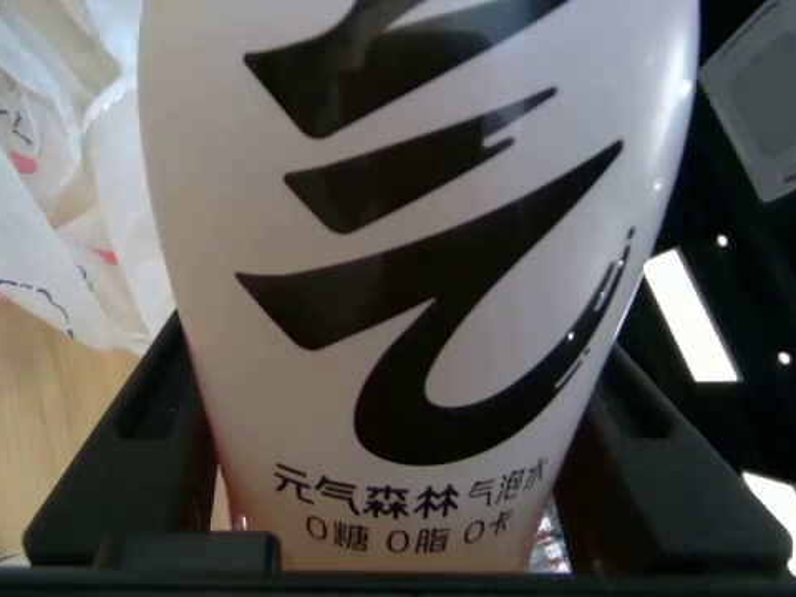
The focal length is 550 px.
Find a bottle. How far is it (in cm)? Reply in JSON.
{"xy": [413, 150], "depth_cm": 5.2}
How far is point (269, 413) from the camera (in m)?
0.072
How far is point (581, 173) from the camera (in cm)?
5.4
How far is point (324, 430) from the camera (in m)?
0.070
